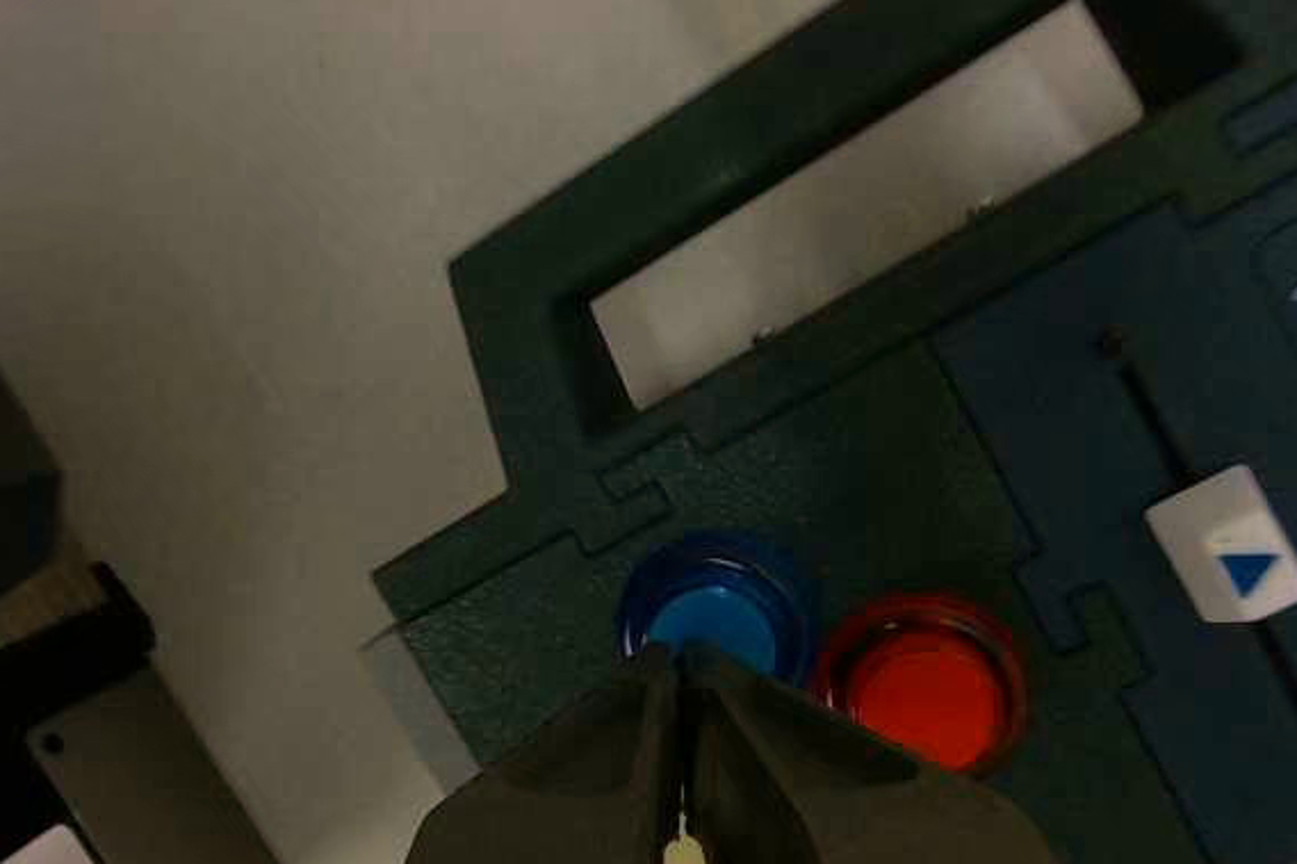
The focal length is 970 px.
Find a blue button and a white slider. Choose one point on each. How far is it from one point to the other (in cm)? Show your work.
Blue button: pixel (716, 607), depth: about 15.1 cm
White slider: pixel (1232, 543), depth: about 12.8 cm
Difference across the image: about 6.8 cm
Depth difference = 15.1 - 12.8 = 2.3 cm
Straight-line distance = sqrt(difference across the image^2 + depth difference^2) = sqrt(6.8^2 + 2.3^2) = 7.2 cm
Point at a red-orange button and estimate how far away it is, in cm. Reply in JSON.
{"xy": [924, 675], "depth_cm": 14.7}
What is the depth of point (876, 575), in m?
0.152
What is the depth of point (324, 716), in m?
0.277
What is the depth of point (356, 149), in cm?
24.2
